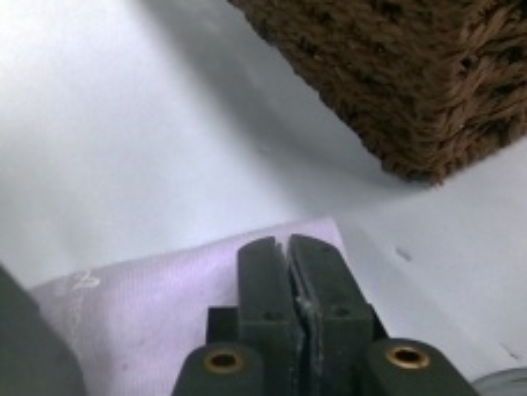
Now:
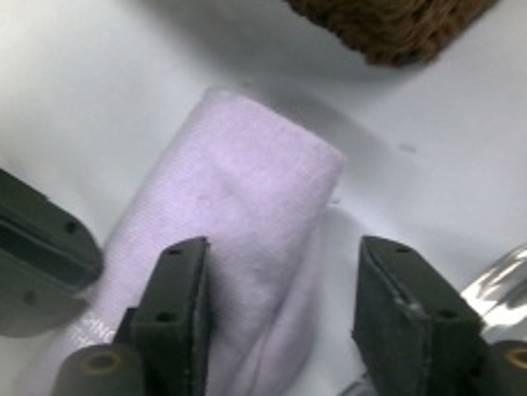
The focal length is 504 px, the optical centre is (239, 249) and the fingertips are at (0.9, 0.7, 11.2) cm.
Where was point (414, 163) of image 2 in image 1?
[408, 270]
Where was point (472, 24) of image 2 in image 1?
[476, 163]
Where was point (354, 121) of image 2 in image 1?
[359, 220]
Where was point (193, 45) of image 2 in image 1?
[216, 100]
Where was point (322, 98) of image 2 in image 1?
[332, 190]
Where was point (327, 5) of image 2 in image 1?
[360, 107]
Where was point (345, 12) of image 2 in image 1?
[376, 119]
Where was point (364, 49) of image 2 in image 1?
[383, 156]
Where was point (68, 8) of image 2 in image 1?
[93, 23]
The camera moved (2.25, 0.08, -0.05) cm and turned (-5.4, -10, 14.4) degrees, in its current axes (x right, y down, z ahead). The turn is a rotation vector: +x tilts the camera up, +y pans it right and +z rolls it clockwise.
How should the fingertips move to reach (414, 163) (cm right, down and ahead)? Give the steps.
Match in image 1: (408, 270)
Lens distortion: small
With the camera's turn undone = (408, 270) rotated by (5.4, 10, -14.4) degrees = (507, 165)
Shift in x = 507 - 414 = 93 px
Pixels from centre = 507 - 239 = 268 px
Depth = (focal length × move right - pixels from centre × move ahead) / shift = (504 × 2.25 - 268 × (-0.05)) / 93 = (1134 - (-13.4)) / 93 = 1147.4 / 93 = 12.3 cm
Right of the camera = (x - centre x) × depth / focal length = (414 - 239) × 12.3 / 504 = 4.3 cm
Down from the camera = (y - centre y) × depth / focal length = (163 - 249) × 12.3 / 504 = -2.1 cm
Offset = (right, down, depth) - fingertips = (4.3, -2.1, 12.3) - (0.9, 0.7, 11.2) = (3.4, -2.8, 1.1) cm
Would closing now pinch that exact spot? no
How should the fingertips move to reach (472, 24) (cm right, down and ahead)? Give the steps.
Match in image 1: (476, 163)
Lens distortion: small
With the camera's turn undone = (476, 163) rotated by (5.4, 10, -14.4) degrees = (562, 25)
Shift in x = 562 - 472 = 90 px
Pixels from centre = 562 - 239 = 323 px
Depth = (focal length × move right - pixels from centre × move ahead) / shift = (504 × 2.25 - 323 × (-0.05)) / 90 = (1134 - (-16.15)) / 90 = 1150.15 / 90 = 12.8 cm
Right of the camera = (x - centre x) × depth / focal length = (472 - 239) × 12.8 / 504 = 5.9 cm
Down from the camera = (y - centre y) × depth / focal length = (24 - 249) × 12.8 / 504 = -5.7 cm
Offset = (right, down, depth) - fingertips = (5.9, -5.7, 12.8) - (0.9, 0.7, 11.2) = (5.0, -6.4, 1.6) cm
Would closing now pinch that exact spot? no
